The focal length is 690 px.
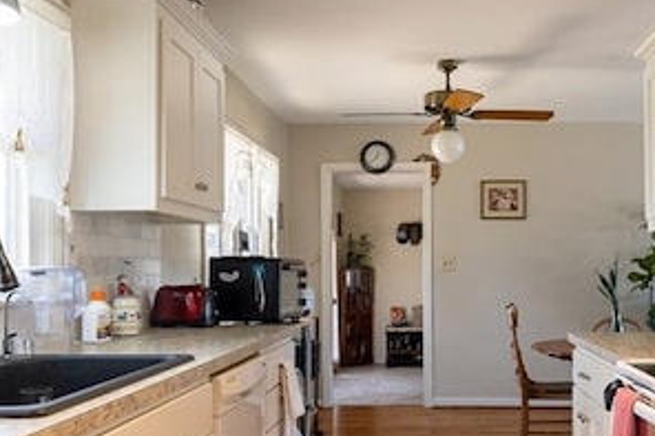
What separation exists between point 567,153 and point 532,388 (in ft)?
8.12

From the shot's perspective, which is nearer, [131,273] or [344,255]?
[131,273]

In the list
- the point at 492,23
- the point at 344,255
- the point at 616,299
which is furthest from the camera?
the point at 344,255

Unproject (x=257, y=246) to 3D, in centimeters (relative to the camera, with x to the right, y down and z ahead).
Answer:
(-49, 22, 513)

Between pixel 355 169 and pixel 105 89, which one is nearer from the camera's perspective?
pixel 105 89

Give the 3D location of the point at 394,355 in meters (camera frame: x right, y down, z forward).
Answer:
(0.85, 1.70, 8.31)

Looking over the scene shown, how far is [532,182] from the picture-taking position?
18.8 feet

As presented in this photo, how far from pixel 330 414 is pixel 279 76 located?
2.67 m

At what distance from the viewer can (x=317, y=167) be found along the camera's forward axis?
598 centimetres

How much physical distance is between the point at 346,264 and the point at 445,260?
9.17ft

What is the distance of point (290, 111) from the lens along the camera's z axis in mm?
5553

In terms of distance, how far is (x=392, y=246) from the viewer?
8869mm

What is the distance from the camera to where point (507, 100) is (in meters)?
5.20

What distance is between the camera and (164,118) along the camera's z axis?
103 inches

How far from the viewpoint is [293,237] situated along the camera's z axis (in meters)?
5.93

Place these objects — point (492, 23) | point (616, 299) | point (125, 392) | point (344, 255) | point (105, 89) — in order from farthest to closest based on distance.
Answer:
point (344, 255) > point (616, 299) > point (492, 23) > point (105, 89) > point (125, 392)

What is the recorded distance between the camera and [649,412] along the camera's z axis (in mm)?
1552

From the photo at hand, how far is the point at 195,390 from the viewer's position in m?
1.89

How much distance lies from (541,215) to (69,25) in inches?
165

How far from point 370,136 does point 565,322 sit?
2291 mm

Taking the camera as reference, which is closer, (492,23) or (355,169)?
(492,23)

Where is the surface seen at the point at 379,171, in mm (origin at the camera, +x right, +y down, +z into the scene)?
(459, -381, 5804)

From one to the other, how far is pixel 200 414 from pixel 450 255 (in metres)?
4.13
